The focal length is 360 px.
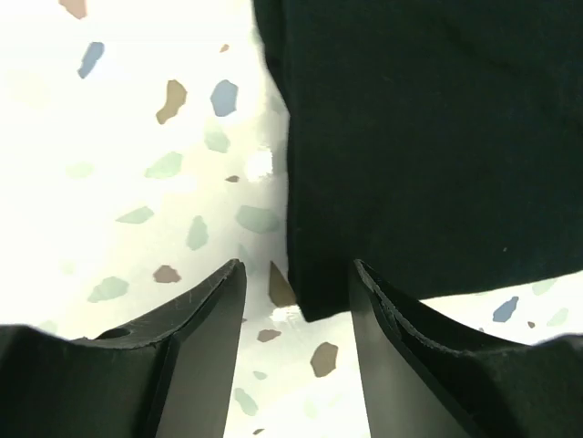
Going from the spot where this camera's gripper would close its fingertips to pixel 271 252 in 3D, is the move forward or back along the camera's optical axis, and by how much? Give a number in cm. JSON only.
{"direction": "forward", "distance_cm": 2.1}

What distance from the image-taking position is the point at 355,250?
173 millimetres

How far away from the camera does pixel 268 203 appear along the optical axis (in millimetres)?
166

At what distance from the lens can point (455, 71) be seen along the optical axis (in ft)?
0.560

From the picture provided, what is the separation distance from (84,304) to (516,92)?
231 millimetres

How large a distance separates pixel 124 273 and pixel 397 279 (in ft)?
0.423

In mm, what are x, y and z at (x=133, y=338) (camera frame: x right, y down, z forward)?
(-33, 23, 72)

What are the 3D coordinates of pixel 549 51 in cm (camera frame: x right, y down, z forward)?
(12.7, -8.7, 17.9)

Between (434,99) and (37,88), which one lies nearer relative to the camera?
(37,88)

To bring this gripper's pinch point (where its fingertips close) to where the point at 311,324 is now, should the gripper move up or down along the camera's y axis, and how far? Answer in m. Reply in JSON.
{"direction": "down", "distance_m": 0.032}

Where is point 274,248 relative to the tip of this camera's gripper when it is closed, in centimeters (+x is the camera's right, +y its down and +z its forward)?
(-1.0, -0.7, 2.1)

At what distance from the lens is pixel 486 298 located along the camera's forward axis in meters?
0.202

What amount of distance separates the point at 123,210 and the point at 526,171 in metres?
0.201

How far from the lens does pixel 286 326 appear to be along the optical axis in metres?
0.177

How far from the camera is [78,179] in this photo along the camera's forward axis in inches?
5.78

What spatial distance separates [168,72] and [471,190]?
0.154m

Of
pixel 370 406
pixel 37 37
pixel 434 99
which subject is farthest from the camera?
pixel 434 99

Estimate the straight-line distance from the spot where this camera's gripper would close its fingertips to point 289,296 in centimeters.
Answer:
3.1

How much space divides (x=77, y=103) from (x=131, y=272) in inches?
2.86

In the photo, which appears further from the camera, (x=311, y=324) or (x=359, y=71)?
(x=311, y=324)

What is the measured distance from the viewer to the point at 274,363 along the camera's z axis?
0.178 m

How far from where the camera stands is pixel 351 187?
0.167m

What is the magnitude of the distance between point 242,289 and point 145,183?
62mm

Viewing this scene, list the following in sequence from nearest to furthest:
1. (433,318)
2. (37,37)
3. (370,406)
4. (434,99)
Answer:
(433,318), (370,406), (37,37), (434,99)

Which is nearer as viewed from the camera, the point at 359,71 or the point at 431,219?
the point at 359,71

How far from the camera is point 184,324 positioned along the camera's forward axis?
0.083 metres

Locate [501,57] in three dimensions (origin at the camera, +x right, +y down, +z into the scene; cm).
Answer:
(10.0, -8.3, 17.5)
